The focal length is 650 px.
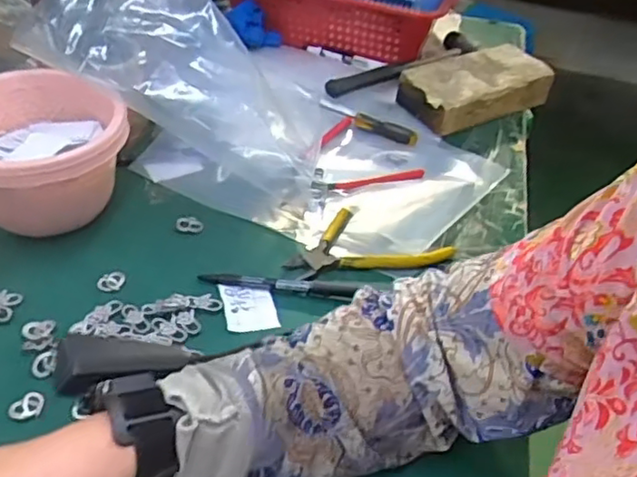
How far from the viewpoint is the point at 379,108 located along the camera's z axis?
79.0 centimetres

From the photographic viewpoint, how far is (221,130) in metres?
0.601

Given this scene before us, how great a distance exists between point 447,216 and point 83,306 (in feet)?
1.127

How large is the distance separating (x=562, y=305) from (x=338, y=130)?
0.453 m

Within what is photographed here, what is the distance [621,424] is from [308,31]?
28.00 inches

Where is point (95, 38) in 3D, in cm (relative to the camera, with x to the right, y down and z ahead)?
(-18.6, -16.7, 54.0)

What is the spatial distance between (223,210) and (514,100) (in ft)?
1.314

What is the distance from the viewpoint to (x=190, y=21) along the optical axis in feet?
1.923

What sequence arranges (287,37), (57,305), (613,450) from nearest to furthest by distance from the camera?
1. (613,450)
2. (57,305)
3. (287,37)

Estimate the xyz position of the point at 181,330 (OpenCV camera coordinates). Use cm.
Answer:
(-10.5, 7.1, 50.1)

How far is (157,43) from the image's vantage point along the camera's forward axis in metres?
0.564

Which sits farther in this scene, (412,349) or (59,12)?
(59,12)

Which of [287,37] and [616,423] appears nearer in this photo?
[616,423]

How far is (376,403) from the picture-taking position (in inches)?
15.29

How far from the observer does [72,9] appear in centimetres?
54.0

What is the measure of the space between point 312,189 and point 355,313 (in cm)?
25.4

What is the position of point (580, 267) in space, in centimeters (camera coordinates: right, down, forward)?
(12.7, 1.4, 31.6)

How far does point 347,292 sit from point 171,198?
20.5 cm

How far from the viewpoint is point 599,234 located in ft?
1.030

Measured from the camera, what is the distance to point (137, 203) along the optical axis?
0.611m

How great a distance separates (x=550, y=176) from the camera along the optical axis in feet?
6.046

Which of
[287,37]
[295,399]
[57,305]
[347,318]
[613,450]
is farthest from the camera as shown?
[287,37]

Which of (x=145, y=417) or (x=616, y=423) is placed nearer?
(x=616, y=423)
